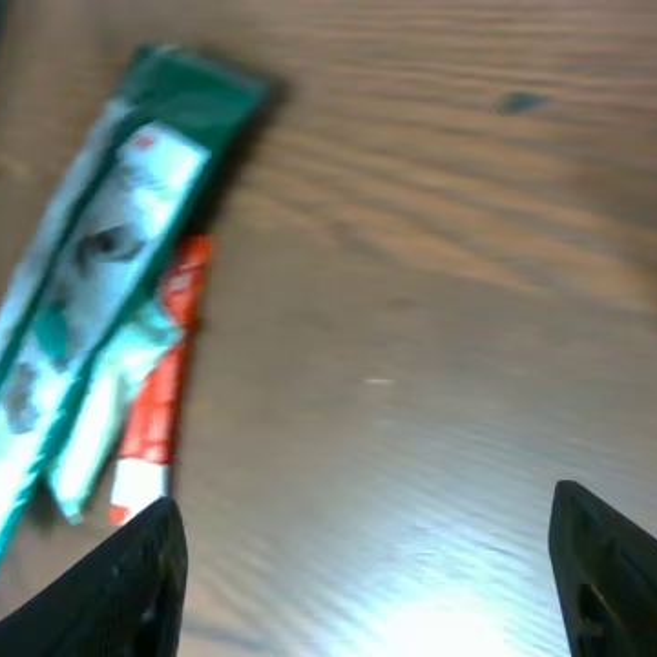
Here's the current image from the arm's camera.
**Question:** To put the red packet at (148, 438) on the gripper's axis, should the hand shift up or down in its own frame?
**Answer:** down

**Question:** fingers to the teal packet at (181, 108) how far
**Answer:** 11.0 inches

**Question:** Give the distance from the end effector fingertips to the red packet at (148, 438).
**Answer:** 9.2 inches

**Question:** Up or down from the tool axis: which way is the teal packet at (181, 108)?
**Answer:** up

